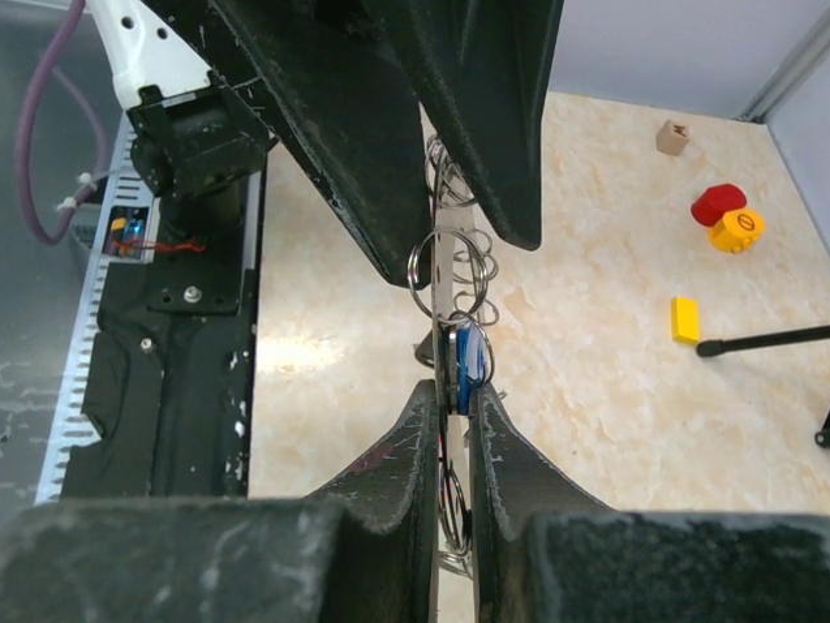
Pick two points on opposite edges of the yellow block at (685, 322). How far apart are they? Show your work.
Actual size ≈ 5.0 cm
Edge pixels: (685, 297), (685, 342)
Apparent size = 342 − 297 = 45 px
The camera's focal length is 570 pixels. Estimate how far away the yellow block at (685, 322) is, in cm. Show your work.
Depth = focal length × actual size / apparent size = 570 × 5.0 / 45 = 63.3 cm
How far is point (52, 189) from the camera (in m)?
0.478
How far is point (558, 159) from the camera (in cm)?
67.8
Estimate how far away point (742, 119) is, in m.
0.892
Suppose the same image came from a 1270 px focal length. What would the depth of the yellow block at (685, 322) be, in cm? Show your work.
Depth = focal length × actual size / apparent size = 1270 × 5.0 / 45 = 141.1 cm
